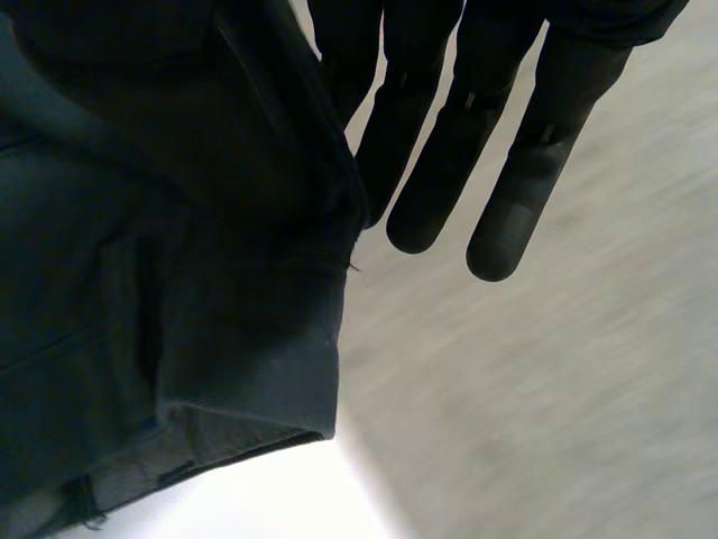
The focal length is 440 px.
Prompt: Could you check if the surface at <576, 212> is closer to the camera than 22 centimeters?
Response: No

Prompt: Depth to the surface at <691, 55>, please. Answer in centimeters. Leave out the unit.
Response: 49.7

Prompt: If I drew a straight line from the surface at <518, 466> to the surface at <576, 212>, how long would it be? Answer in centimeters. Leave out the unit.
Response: 31.7

